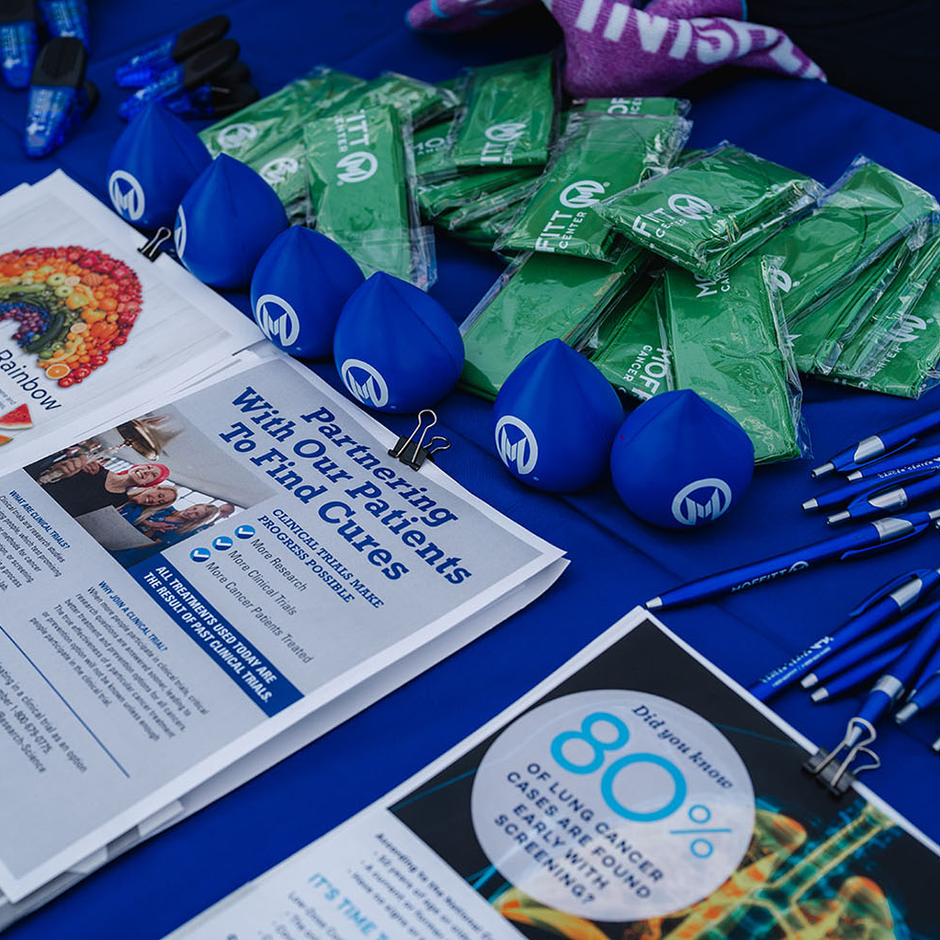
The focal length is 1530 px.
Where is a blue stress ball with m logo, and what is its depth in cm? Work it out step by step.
Pixel: (556, 418)
Opposite edges: (556, 340), (556, 492)
Size in the image = 492 - 340 = 152 px
Physical size ~ 6.7 cm
Depth = focal length * physical size / size in the image = 1530 * 6.7 / 152 = 67.4 cm
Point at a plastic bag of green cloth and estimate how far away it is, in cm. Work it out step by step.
Pixel: (710, 209)
Opposite edges: (614, 225), (820, 189)
Size in the image = sqrt((820 - 614)**2 + (225 - 189)**2) = 209 px
Physical size ~ 10.2 cm
Depth = focal length * physical size / size in the image = 1530 * 10.2 / 209 = 74.7 cm
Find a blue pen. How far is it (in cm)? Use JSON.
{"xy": [799, 560], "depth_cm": 66.5}
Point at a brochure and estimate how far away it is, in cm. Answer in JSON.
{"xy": [153, 609], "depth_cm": 66.0}
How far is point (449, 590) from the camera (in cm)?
66.8
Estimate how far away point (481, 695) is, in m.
0.64
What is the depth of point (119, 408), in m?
0.75
